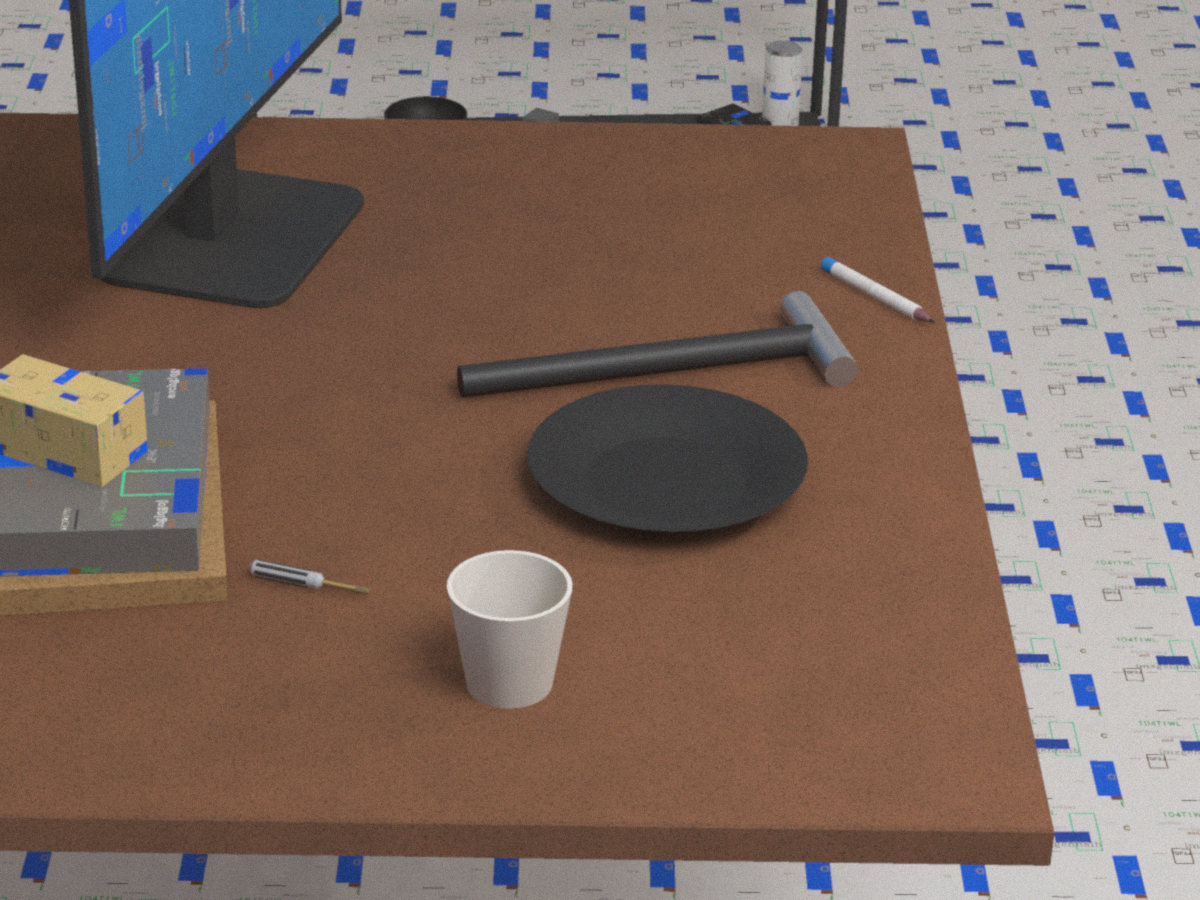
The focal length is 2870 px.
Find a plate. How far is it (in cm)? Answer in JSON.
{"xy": [667, 457], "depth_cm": 213.6}
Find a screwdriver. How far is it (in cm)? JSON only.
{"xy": [296, 576], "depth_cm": 198.3}
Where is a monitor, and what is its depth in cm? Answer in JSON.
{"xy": [180, 138], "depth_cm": 227.3}
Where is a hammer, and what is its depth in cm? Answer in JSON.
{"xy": [673, 356], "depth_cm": 223.6}
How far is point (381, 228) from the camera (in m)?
2.454
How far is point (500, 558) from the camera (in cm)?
188.9
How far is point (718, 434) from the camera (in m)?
2.158
